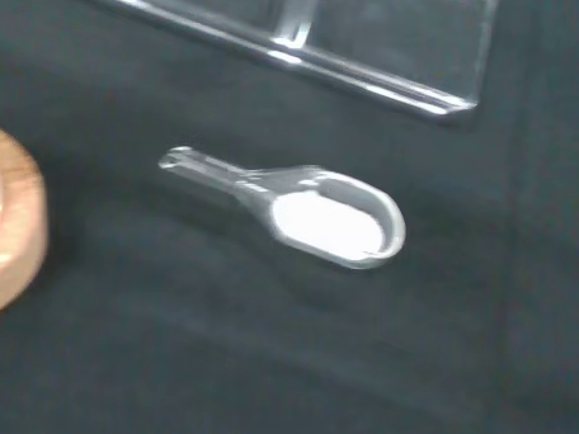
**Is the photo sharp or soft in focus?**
The photo is soft and slightly blurry.

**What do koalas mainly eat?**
Koalas mainly eat eucalyptus leaves.

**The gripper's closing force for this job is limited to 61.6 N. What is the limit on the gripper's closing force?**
The gripper's closing force is limited to 61.6 N.

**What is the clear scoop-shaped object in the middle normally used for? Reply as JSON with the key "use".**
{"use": "holding and pouring small amounts of material"}

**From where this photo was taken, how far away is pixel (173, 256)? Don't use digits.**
Thirty-two centimetres.

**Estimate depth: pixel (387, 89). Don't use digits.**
Thirty-nine centimetres.

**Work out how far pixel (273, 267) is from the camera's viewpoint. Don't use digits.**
Thirty-three centimetres.

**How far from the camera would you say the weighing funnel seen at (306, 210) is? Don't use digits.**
Thirty-four centimetres.

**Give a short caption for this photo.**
Clear scoop-shaped vessel on dark cloth

